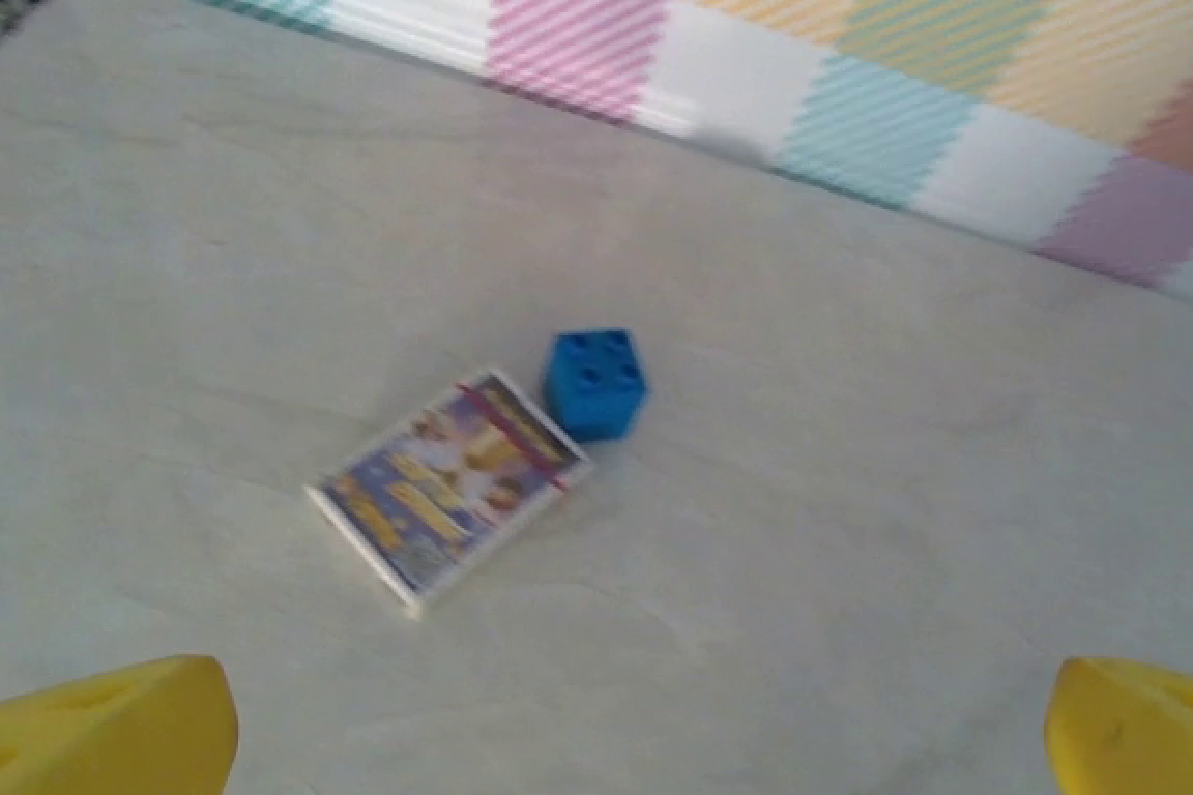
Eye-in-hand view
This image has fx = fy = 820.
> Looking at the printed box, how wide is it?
2.4 inches.
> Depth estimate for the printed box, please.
11.8 inches.
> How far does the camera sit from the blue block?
12.4 inches.
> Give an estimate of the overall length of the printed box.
3.4 inches.
